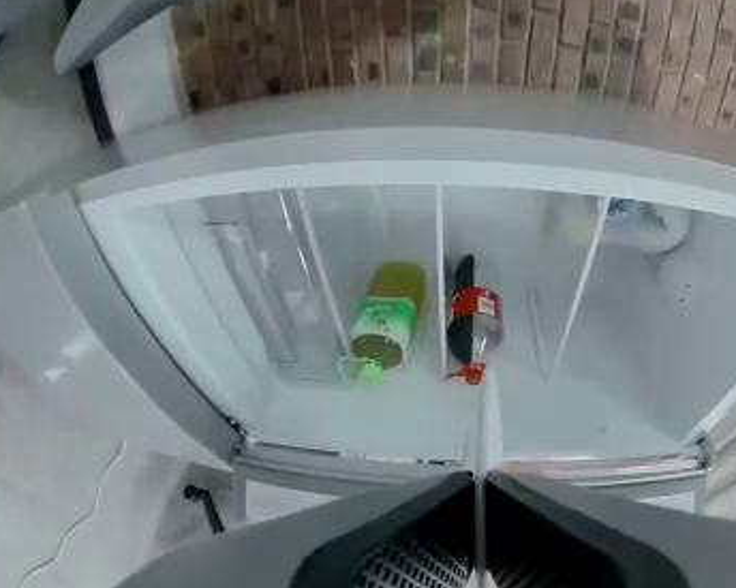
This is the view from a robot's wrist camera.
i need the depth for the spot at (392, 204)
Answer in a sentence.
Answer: The depth of the spot at (392, 204) is 0.705 meters.
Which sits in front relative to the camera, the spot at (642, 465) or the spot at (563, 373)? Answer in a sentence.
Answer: Comparing how far the spot at (642, 465) and the spot at (563, 373) are from the camera, the nearer is the spot at (642, 465).
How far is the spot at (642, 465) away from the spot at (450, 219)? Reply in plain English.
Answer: Straight-line distance, the spot at (642, 465) to the spot at (450, 219): 0.608 meters.
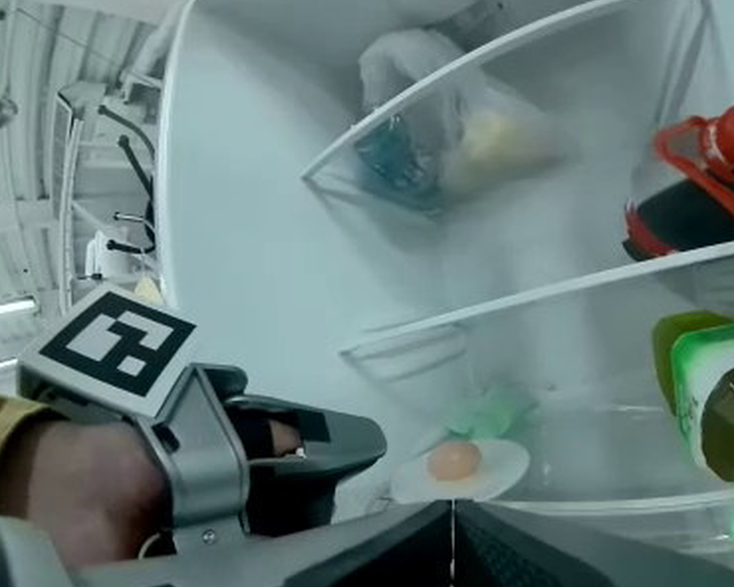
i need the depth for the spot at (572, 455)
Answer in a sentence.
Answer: The depth of the spot at (572, 455) is 0.338 meters.
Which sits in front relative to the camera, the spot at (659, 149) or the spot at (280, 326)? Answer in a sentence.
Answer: Comparing how far the spot at (659, 149) and the spot at (280, 326) are from the camera, the nearer is the spot at (659, 149).
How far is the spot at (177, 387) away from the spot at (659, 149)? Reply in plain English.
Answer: Straight-line distance, the spot at (177, 387) to the spot at (659, 149): 0.226 meters.
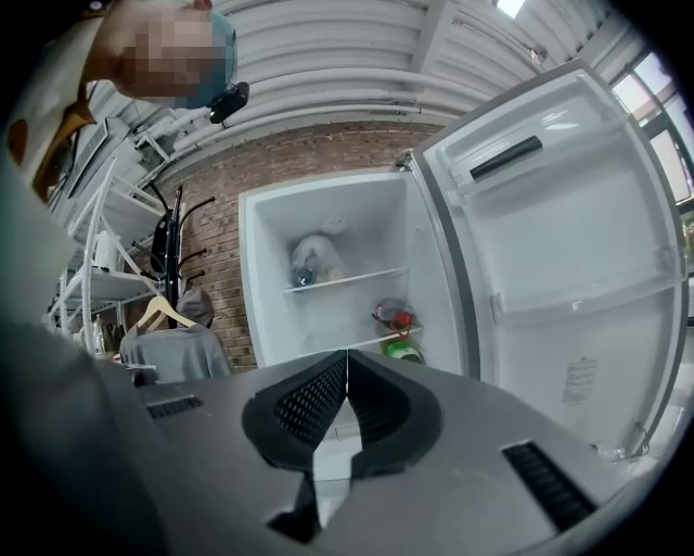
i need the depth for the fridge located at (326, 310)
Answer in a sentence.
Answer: The depth of the fridge located at (326, 310) is 0.763 meters.
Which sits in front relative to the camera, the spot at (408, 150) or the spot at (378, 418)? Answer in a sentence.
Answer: Comparing how far the spot at (408, 150) and the spot at (378, 418) are from the camera, the nearer is the spot at (378, 418).
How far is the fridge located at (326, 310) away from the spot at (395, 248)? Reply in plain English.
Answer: Straight-line distance, the fridge located at (326, 310) to the spot at (395, 248): 0.420 meters.
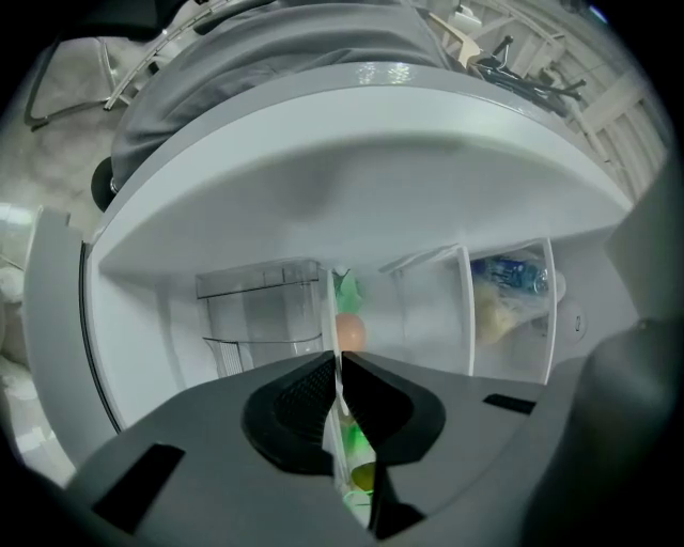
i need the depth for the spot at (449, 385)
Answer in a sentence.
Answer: The depth of the spot at (449, 385) is 0.052 meters.
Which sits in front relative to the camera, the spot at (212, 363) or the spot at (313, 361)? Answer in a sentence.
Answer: Comparing how far the spot at (212, 363) and the spot at (313, 361) are from the camera, the nearer is the spot at (313, 361).
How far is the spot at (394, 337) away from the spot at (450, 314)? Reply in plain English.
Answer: Straight-line distance, the spot at (394, 337) to the spot at (450, 314): 0.184 meters.
